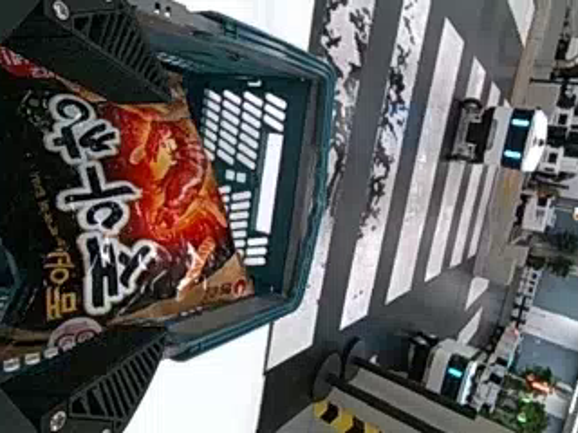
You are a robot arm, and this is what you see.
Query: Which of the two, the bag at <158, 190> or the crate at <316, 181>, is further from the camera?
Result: crate
